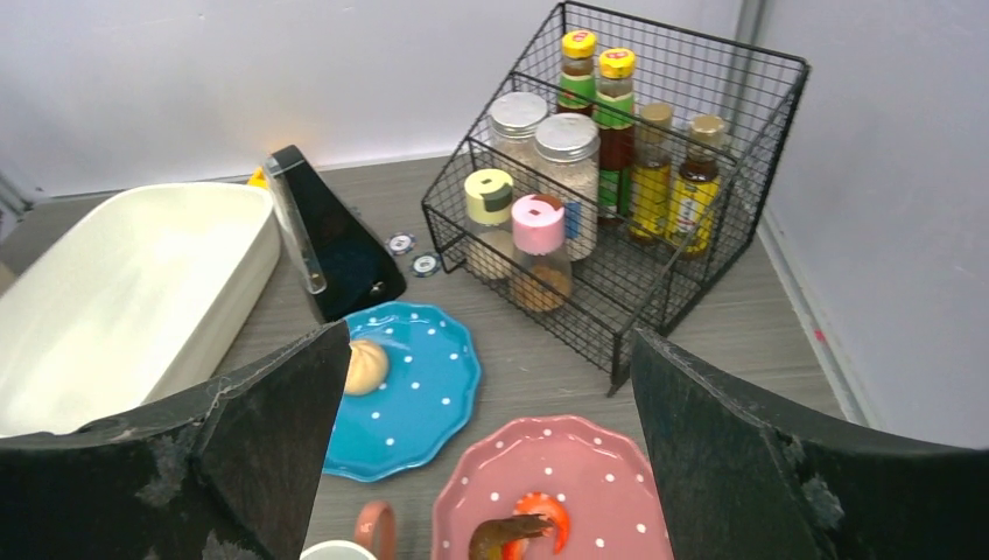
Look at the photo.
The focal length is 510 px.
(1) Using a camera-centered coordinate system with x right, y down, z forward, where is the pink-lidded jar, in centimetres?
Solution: [4.1, -5.5, 44.3]
